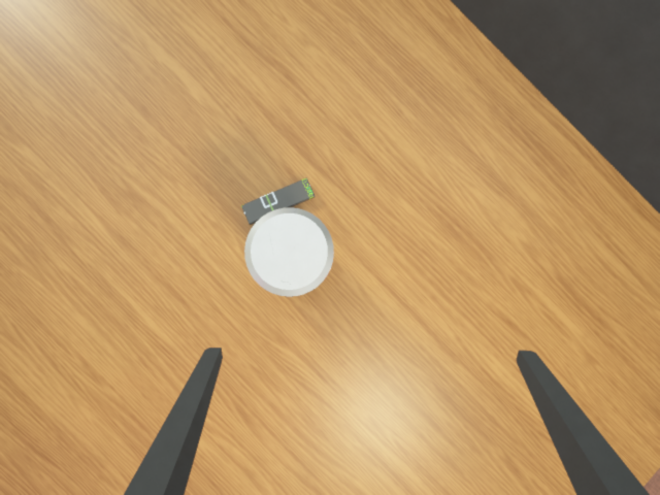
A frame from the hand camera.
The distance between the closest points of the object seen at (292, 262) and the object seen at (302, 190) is 18mm.
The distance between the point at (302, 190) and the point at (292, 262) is 144mm.
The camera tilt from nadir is 6 degrees.
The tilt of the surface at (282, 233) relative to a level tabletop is 0 degrees.
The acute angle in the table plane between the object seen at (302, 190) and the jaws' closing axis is 24 degrees.
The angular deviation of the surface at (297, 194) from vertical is 90 degrees.
